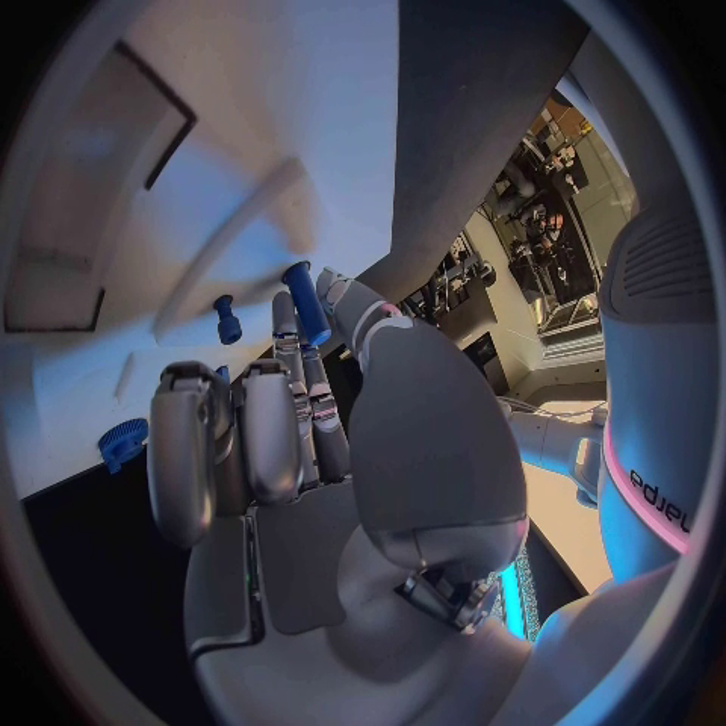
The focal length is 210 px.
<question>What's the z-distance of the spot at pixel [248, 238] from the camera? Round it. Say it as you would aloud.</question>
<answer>eight centimetres</answer>
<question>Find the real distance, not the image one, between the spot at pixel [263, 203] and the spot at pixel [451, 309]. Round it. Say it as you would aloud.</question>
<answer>one hundred sixty-one centimetres</answer>
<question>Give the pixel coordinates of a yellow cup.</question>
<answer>no yellow cup in view</answer>
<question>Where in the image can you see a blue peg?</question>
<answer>[309, 303]</answer>
